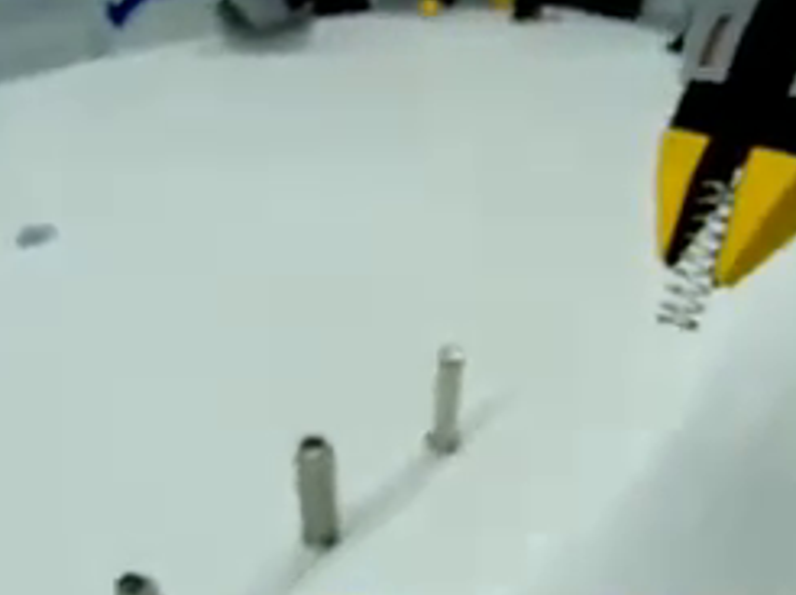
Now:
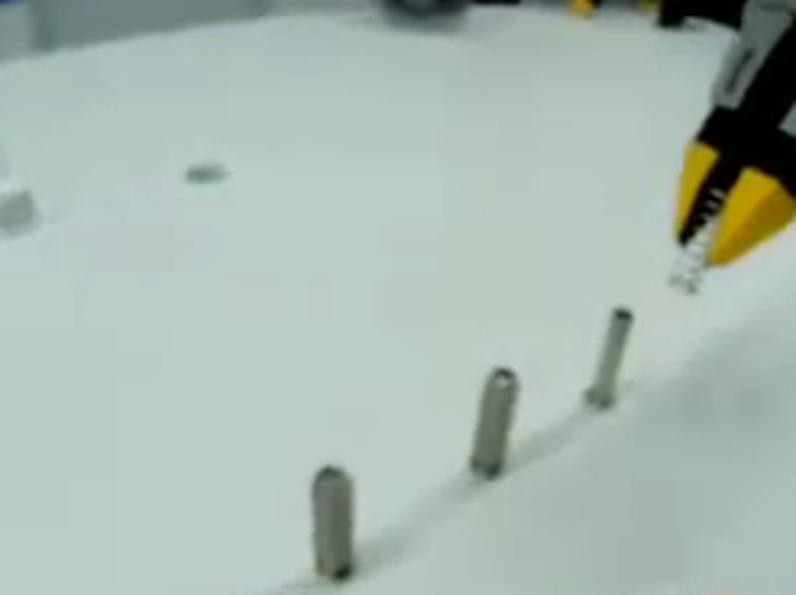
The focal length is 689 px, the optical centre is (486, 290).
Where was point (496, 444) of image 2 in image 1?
[326, 516]
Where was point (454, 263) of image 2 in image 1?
[288, 305]
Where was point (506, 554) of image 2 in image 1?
out of view
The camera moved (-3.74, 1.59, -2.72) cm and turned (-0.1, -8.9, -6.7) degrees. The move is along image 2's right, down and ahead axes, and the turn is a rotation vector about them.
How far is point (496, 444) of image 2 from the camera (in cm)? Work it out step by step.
Same point in image 1: (326, 516)
Lens distortion: too large to triangulate
Depth by eye: about 30.1 cm
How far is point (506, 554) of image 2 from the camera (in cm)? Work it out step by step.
Same point in image 1: out of view, so can't triangulate
Depth by eye: about 27.5 cm
